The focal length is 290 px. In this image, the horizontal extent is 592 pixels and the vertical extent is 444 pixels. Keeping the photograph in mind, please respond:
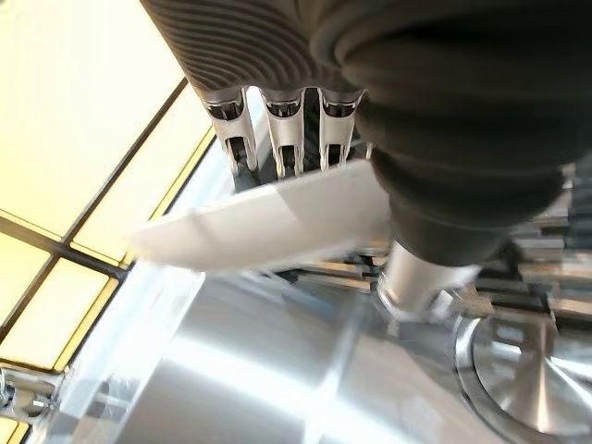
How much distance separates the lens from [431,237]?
0.078 m

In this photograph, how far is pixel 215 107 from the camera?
0.373 ft

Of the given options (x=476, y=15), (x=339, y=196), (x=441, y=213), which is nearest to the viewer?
(x=476, y=15)

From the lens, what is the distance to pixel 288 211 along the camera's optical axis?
0.110 meters

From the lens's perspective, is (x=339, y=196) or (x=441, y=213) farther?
(x=339, y=196)

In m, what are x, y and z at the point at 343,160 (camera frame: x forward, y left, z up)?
(0.160, -0.023, 0.043)

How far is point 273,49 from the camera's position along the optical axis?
0.071 meters

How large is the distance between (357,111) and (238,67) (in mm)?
38

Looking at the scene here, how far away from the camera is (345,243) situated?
10.9 cm

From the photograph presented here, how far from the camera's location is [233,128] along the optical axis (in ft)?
0.429

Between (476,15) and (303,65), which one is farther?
(303,65)

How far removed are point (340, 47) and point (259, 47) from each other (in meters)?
0.027

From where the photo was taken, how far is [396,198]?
7.2 cm

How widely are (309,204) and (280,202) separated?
0.46 inches

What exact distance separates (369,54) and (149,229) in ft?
0.421

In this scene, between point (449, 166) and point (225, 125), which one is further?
point (225, 125)

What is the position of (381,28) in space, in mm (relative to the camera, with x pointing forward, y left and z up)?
(47, -13, 34)

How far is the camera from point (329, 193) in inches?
4.02

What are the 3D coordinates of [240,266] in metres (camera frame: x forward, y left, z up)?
(0.135, 0.029, -0.013)

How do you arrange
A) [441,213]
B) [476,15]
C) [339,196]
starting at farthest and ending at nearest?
[339,196]
[441,213]
[476,15]

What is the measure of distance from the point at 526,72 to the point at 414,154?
0.020 meters

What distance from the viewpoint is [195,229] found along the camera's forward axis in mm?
131
